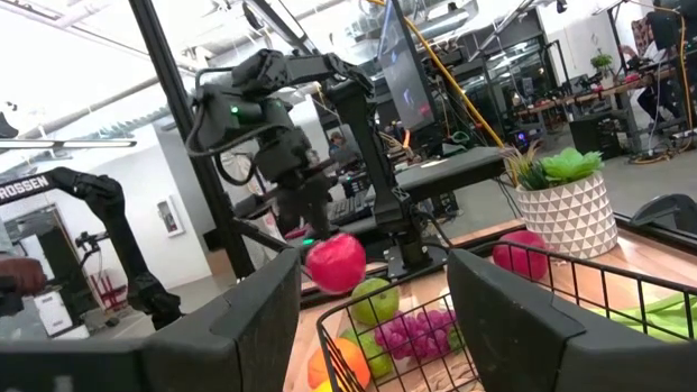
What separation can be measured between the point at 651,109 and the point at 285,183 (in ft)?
15.825

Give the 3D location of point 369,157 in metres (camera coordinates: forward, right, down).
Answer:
(0.735, 0.043, -0.077)

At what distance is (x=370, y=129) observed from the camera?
723mm

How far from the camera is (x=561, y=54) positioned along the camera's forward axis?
4.787m

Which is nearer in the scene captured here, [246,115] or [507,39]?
[246,115]

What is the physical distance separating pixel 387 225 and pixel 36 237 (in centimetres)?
475.5

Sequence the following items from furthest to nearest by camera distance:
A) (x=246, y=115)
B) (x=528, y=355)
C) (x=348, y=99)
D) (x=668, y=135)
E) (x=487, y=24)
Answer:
(x=487, y=24), (x=668, y=135), (x=348, y=99), (x=246, y=115), (x=528, y=355)

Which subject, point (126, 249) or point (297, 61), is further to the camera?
point (126, 249)

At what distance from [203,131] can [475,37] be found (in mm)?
5338

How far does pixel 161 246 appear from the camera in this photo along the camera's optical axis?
4.587 meters

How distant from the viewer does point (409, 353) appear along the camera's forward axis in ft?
1.466

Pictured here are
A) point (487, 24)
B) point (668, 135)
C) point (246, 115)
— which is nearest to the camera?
point (246, 115)

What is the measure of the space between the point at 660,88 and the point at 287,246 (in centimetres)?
461.1

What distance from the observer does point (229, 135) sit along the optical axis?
1.445ft

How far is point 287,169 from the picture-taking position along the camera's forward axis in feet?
1.490

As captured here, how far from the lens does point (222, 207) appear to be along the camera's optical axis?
78.1 cm

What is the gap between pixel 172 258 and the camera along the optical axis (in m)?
4.642

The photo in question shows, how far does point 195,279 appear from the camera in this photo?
4718mm

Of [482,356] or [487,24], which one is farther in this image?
[487,24]

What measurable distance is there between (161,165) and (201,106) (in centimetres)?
455.6

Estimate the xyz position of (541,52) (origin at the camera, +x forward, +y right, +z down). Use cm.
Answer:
(488.4, 259.8, -193.3)

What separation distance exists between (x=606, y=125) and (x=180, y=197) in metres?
5.140

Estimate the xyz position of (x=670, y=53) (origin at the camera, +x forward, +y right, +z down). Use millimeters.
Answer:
(3578, 3167, -1401)
